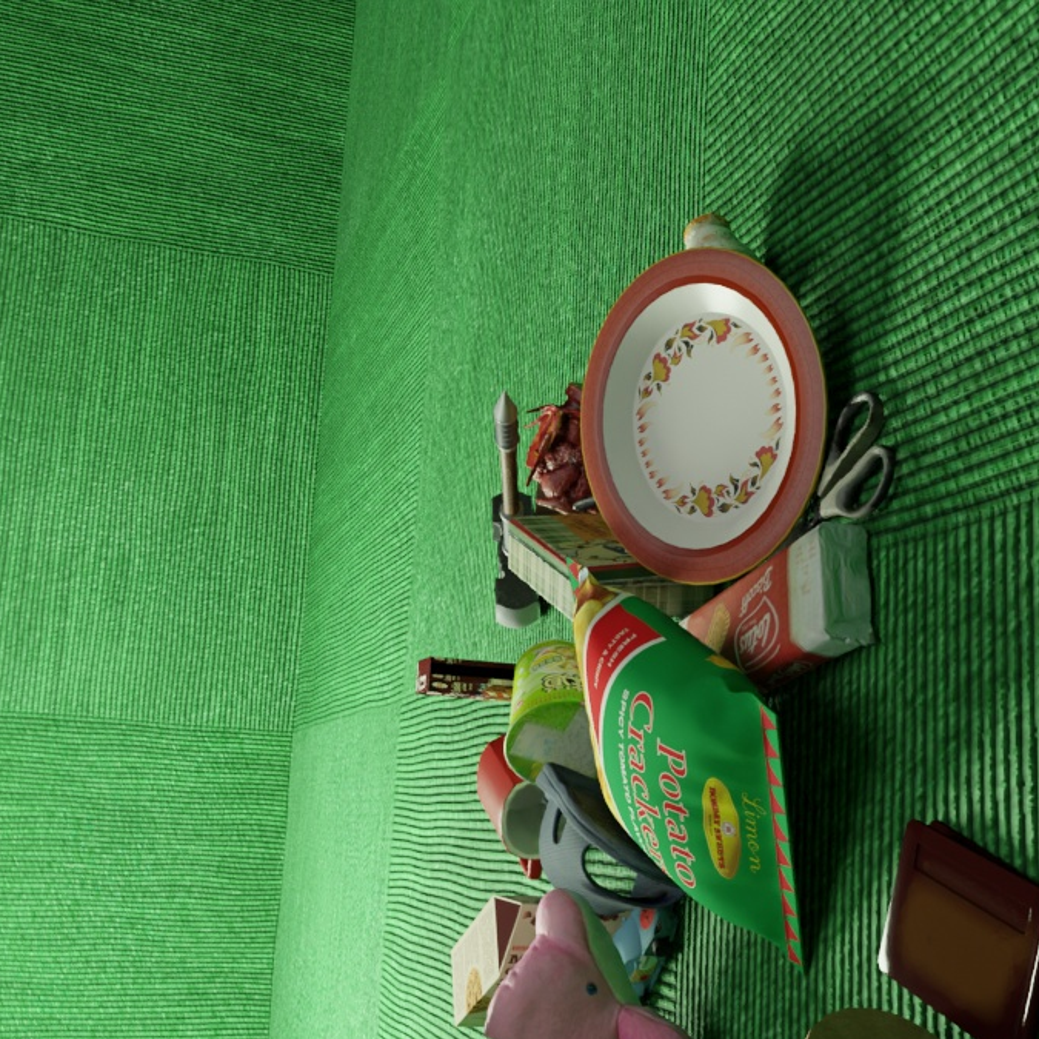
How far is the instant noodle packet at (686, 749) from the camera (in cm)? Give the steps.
Opposite edges: (586, 581), (802, 964)
Real size across the view ≈ 28.7 cm
Apparent size = √((802 - 586)² + (964 - 581)²) = 440 px
Focal length ≈ 1410 px
Distance from the camera = focal length · real size / apparent size = 1410 · 28.7 / 440 = 92.0 cm
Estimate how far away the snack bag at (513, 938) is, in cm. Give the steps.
Opposite edges: (451, 984), (633, 984)
Real size across the view ≈ 15.3 cm
Apparent size = 633 - 451 = 182 px
Distance from the camera = focal length · real size / apparent size = 1410 · 15.3 / 182 = 118.5 cm
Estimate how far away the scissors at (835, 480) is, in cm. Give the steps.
Opposite edges: (857, 393), (791, 543)
Real size across the view ≈ 10.5 cm
Apparent size = √((857 - 791)² + (543 - 393)²) = 164 px
Distance from the camera = focal length · real size / apparent size = 1410 · 10.5 / 164 = 90.3 cm
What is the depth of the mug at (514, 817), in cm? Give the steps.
Opposite edges: (479, 756), (541, 870)
Real size across the view ≈ 11.9 cm
Apparent size = √((541 - 479)² + (870 - 756)²) = 130 px
Distance from the camera = focal length · real size / apparent size = 1410 · 11.9 / 130 = 129.1 cm
